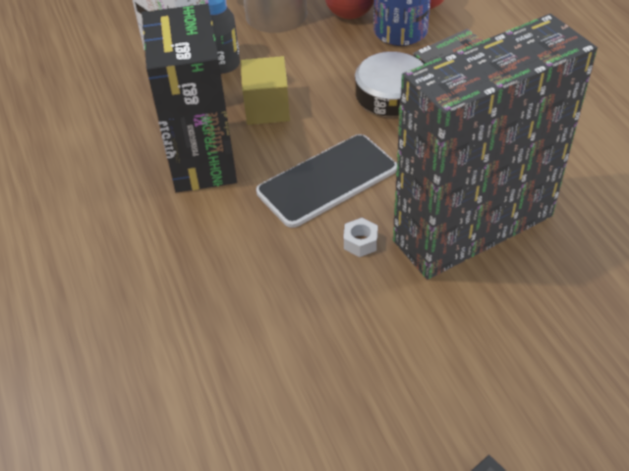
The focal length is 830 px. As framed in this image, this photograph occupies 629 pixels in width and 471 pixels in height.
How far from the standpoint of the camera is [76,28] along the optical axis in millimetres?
1090

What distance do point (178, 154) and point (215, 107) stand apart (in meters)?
0.070

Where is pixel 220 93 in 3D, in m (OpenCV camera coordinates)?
(-0.090, -0.136, 0.796)

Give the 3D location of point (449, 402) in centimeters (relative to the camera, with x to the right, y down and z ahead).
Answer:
(11.6, 14.3, 70.6)

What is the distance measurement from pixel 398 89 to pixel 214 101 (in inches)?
9.15

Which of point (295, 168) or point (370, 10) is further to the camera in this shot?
point (370, 10)

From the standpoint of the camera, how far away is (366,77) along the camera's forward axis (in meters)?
0.947

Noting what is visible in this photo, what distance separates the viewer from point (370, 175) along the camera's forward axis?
2.885 ft

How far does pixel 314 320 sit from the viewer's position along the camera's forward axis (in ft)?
2.519

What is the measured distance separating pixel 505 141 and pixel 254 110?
1.090 feet

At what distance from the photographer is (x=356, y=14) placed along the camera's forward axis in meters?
1.057

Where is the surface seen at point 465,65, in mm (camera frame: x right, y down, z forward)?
(123, -139, 674)

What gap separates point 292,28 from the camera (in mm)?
1072

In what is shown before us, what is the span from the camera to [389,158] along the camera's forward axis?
2.937 ft

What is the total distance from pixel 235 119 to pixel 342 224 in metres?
0.206

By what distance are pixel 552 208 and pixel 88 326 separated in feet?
1.533

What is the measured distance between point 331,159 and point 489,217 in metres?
0.201

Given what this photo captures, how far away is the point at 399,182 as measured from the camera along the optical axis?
2.485 feet

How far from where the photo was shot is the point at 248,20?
1079 mm

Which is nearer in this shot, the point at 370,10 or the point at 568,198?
the point at 568,198
